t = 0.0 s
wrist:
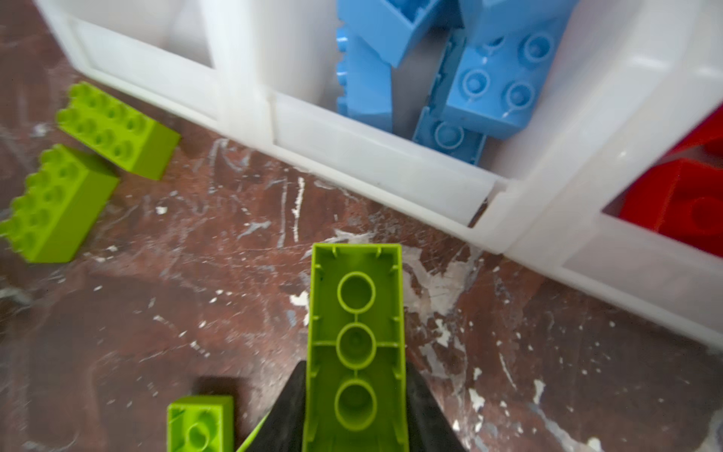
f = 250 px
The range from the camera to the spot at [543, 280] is 12.3 centimetres.
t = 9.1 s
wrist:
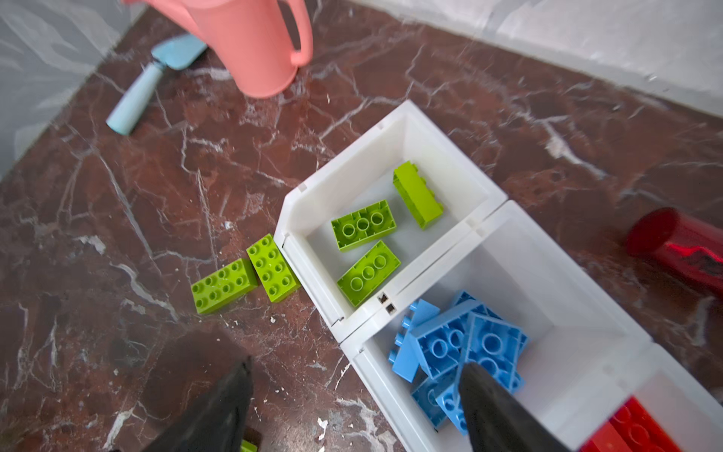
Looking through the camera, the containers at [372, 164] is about 26.5 centimetres away.
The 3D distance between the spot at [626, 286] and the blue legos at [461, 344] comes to 18.3 centimetres.
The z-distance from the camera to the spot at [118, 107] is 35.5 centimetres.
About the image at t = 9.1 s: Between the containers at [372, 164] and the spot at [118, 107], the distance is 37.0 centimetres.
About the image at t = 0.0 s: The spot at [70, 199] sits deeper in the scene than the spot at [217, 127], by 3.0 centimetres.
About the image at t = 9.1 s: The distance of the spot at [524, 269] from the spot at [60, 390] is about 51.2 centimetres.
